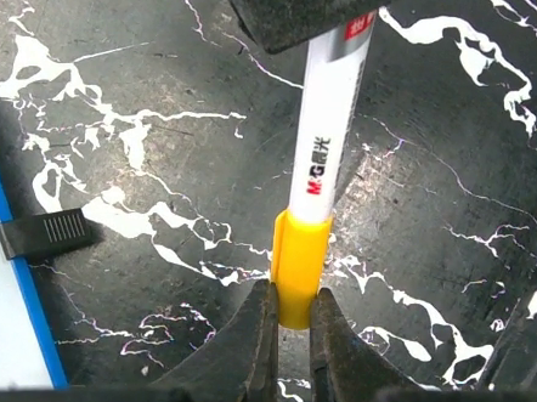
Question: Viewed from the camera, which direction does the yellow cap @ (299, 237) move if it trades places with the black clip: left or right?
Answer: left

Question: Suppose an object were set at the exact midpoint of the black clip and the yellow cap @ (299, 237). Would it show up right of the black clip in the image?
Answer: yes

